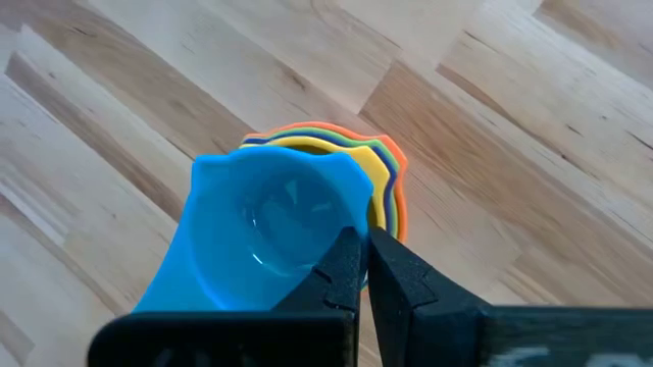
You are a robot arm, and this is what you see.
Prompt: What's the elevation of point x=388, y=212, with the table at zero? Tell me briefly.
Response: Relative to the table, the height of point x=388, y=212 is 2.4 in.

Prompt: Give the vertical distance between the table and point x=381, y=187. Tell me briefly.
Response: Relative to the table, the height of point x=381, y=187 is 2.5 in.

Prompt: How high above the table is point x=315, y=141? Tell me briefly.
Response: Measured up from the table, point x=315, y=141 is at 2.6 in.

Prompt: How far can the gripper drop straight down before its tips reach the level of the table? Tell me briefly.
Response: The fingertips are 3.5 in off the table.

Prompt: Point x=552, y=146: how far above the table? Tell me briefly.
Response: Measured up from the table, point x=552, y=146 is at 0.0 in.

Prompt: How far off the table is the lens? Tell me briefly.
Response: The lens's height over the table is 7.7 in.

